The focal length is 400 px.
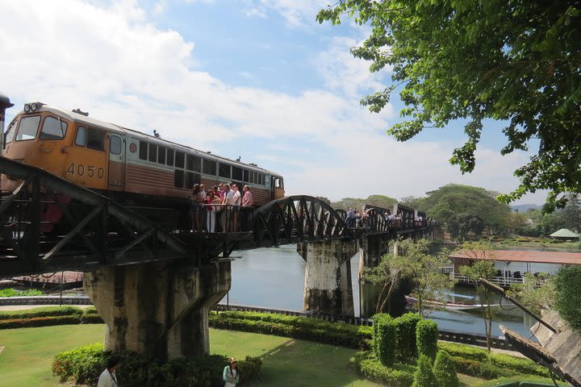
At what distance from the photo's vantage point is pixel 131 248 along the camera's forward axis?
11477 mm

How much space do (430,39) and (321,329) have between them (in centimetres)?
1792

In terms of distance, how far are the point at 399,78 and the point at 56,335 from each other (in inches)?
892

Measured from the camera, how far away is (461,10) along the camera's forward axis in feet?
19.5

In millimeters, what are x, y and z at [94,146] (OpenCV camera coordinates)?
(-6203, -1490, 12742)

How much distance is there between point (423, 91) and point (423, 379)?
340 inches

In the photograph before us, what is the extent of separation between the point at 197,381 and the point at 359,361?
288 inches

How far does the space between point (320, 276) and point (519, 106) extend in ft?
83.9

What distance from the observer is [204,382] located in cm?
1369

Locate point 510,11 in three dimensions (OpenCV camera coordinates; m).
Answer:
(3.63, -3.01, 6.67)

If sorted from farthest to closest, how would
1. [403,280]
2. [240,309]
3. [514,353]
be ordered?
[403,280], [240,309], [514,353]

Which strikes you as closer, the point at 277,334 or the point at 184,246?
the point at 184,246

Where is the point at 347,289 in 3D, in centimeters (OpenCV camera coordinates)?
(460, 780, 3266)

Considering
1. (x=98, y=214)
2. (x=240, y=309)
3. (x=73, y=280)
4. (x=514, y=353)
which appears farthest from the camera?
(x=73, y=280)

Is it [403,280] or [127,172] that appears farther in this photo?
[403,280]

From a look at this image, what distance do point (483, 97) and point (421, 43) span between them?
5.20ft

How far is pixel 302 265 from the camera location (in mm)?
69125

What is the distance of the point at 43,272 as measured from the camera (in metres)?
8.42

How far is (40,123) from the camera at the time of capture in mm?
11984

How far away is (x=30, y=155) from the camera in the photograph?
11.9m

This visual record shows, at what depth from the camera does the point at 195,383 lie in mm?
13469

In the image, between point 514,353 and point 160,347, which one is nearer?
point 160,347

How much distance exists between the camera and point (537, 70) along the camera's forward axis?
6613 mm
